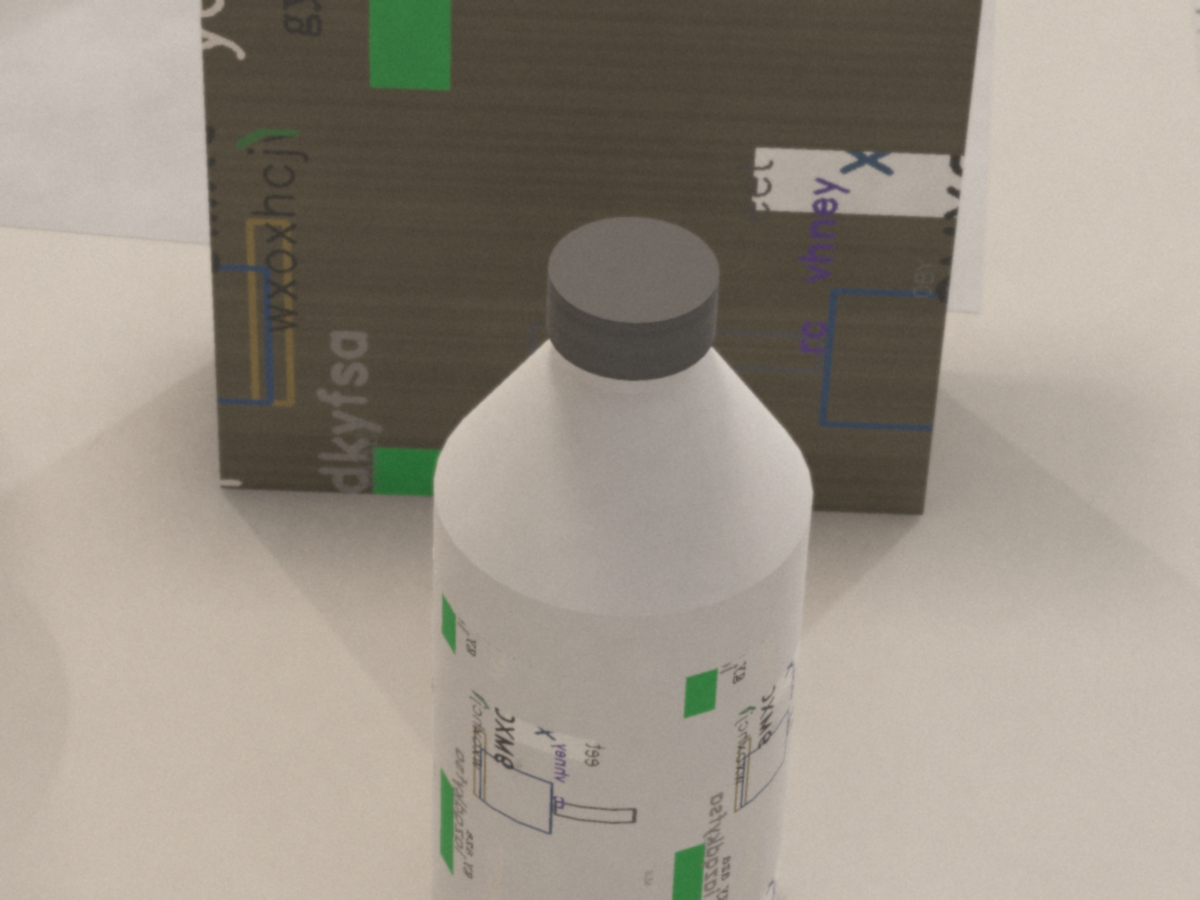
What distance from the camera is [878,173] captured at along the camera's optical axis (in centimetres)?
82.3

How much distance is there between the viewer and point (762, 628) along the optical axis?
0.71 metres

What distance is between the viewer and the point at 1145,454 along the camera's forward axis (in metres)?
0.91

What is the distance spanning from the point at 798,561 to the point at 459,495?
63 millimetres

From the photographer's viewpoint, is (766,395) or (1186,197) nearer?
(766,395)

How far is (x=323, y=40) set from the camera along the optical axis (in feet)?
2.64

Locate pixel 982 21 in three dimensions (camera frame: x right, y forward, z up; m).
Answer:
(0.102, 1.037, 0.114)

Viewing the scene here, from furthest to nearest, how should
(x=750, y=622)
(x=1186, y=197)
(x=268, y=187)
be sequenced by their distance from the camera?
(x=1186, y=197), (x=268, y=187), (x=750, y=622)

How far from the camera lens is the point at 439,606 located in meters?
0.72

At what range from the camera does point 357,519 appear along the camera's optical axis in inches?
34.64

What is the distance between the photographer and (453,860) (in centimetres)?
75.5

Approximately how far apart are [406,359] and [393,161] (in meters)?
0.05

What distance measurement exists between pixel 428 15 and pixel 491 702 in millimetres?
160

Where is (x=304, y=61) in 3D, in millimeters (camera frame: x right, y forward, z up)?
(-61, 808, 80)

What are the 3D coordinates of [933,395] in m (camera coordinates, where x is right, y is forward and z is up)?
(0.074, 0.863, 0.012)

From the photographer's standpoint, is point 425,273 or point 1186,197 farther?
point 1186,197

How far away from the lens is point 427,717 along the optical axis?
0.83 m

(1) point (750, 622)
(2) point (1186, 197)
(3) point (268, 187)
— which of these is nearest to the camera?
(1) point (750, 622)

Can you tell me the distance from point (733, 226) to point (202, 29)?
12.1 cm

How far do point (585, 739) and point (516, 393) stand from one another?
65 mm

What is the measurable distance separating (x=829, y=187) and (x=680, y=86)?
0.134ft

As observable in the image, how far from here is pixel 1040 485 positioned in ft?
2.94
